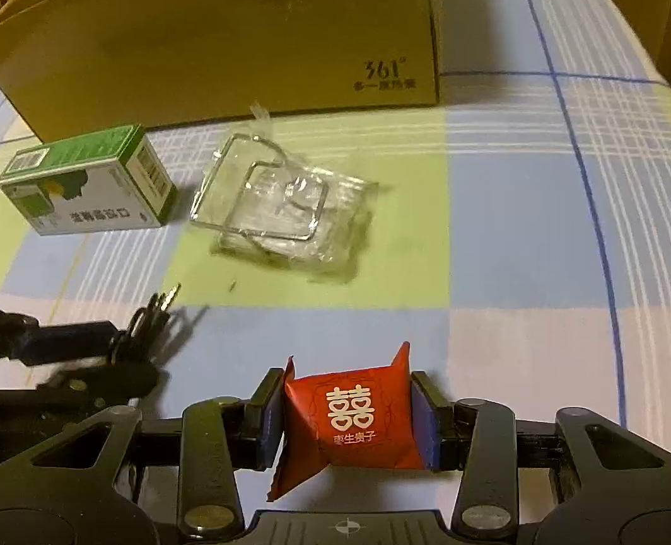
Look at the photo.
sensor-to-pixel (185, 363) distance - 0.21 metres
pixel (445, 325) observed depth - 0.20 metres
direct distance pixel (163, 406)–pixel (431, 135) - 0.20 metres
